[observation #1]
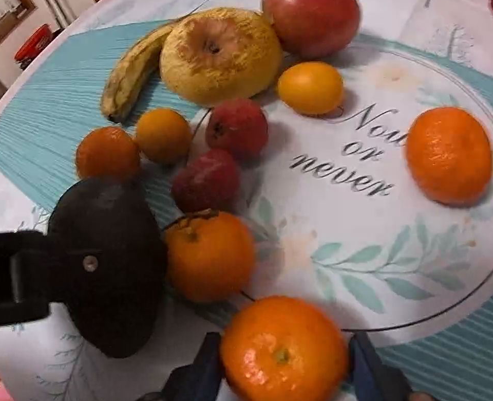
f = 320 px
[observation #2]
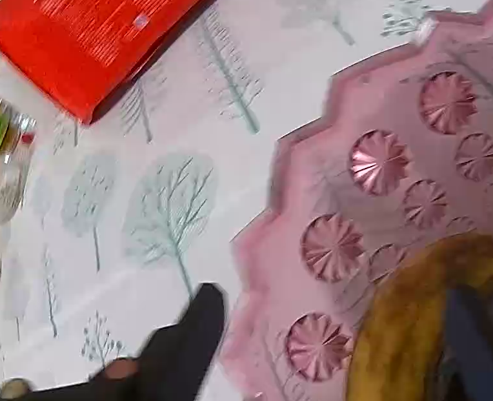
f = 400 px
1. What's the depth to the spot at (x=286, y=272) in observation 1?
13.7 centimeters
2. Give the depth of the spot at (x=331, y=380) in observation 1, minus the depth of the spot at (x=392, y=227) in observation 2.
-8.4 centimeters
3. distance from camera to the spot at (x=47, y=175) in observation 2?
41.8 centimeters
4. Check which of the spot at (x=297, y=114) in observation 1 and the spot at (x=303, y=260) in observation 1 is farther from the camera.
The spot at (x=297, y=114) in observation 1
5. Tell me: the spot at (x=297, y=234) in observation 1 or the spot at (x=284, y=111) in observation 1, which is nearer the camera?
The spot at (x=297, y=234) in observation 1
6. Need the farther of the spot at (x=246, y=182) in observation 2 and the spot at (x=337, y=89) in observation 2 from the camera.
The spot at (x=246, y=182) in observation 2
